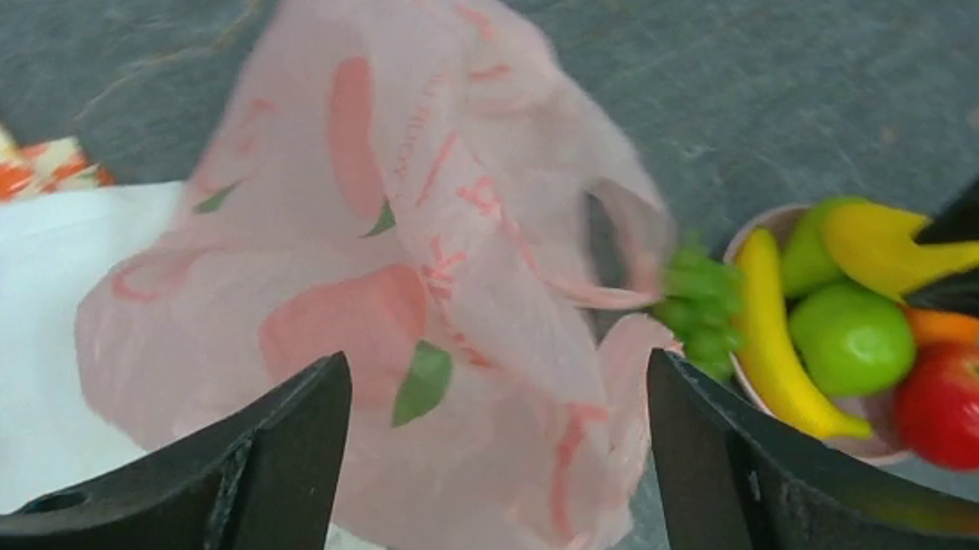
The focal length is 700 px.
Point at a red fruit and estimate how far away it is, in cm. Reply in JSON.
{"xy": [963, 404], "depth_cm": 43.4}
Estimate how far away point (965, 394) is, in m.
0.435
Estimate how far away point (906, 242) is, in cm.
43.0
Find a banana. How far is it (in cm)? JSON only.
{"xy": [769, 360], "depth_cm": 47.1}
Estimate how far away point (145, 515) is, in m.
0.067
